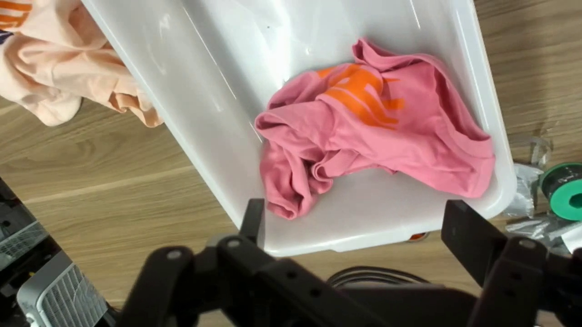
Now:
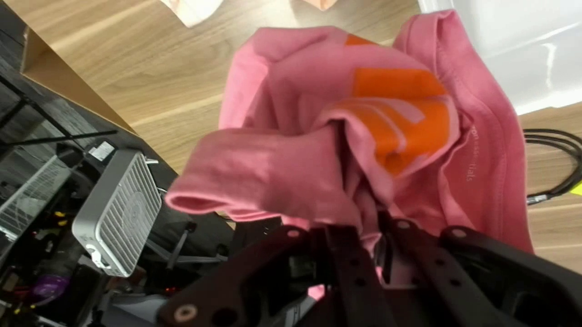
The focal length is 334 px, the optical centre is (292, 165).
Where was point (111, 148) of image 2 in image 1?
hidden
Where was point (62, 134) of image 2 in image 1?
hidden
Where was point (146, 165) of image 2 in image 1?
hidden
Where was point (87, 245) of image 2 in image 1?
[27, 313]
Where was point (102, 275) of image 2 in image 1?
out of view
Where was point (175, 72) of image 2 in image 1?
[53, 161]
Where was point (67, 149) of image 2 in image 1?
hidden
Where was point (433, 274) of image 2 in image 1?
on the gripper
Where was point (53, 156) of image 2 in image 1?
hidden
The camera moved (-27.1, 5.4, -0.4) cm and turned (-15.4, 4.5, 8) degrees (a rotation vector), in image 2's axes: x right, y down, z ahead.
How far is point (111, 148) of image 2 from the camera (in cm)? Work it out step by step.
Match in image 1: hidden, so can't triangulate
Depth by eye ≈ 181.4 cm
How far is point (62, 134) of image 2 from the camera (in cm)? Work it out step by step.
Match in image 1: hidden, so can't triangulate
Depth by eye ≈ 177.6 cm
